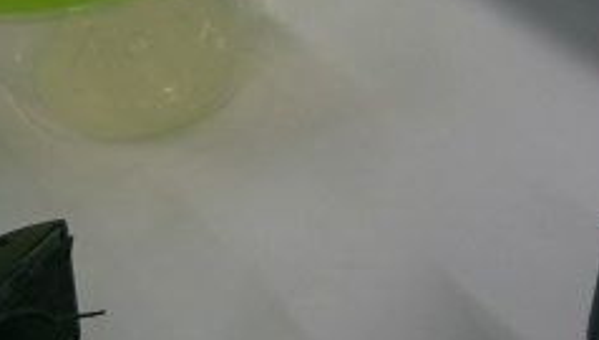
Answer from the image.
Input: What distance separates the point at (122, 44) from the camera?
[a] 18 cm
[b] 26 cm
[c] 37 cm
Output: [a]
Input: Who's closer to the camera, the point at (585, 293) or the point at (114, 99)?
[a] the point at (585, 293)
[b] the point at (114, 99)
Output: [a]
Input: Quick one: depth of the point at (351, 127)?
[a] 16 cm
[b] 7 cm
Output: [a]
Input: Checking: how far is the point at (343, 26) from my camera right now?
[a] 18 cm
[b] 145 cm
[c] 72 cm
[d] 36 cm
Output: [a]
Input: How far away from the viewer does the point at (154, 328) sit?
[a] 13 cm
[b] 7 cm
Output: [a]
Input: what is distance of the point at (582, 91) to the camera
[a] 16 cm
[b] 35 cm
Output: [a]
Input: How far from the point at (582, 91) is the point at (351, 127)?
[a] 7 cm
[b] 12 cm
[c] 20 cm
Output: [a]
